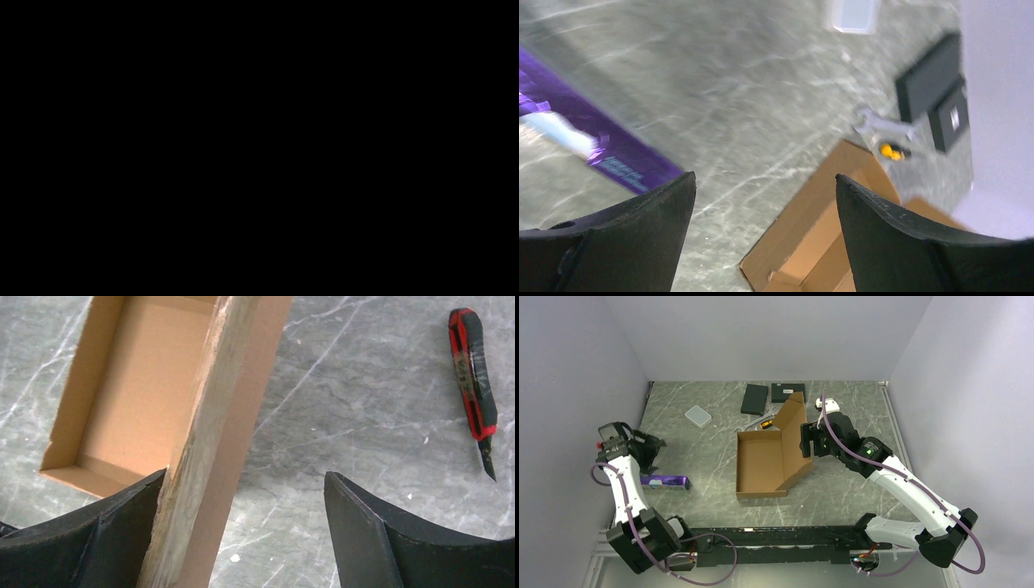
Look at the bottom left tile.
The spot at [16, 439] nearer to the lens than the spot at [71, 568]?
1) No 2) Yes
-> 1) No
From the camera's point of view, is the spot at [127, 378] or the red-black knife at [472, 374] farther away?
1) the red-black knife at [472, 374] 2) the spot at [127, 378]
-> 2) the spot at [127, 378]
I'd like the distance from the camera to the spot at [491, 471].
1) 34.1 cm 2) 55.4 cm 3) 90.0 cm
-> 1) 34.1 cm
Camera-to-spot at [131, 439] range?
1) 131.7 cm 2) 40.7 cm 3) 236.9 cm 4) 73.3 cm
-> 2) 40.7 cm
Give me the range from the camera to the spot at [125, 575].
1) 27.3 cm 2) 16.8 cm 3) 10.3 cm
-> 3) 10.3 cm
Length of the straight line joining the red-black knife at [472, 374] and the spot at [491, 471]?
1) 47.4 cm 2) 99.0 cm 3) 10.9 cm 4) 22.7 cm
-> 3) 10.9 cm
